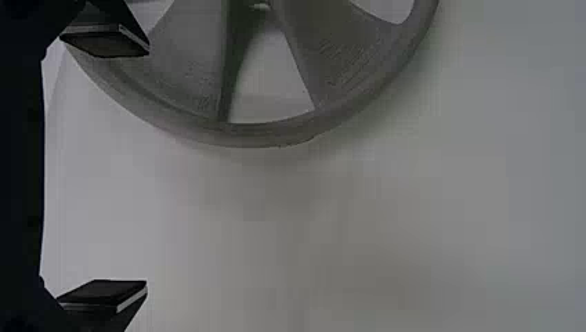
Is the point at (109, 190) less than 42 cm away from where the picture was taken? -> yes
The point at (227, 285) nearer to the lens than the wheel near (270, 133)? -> no
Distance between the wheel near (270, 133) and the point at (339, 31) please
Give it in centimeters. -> 10.2
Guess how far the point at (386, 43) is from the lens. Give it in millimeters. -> 231
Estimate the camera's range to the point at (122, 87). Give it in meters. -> 0.198
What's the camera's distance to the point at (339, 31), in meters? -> 0.232
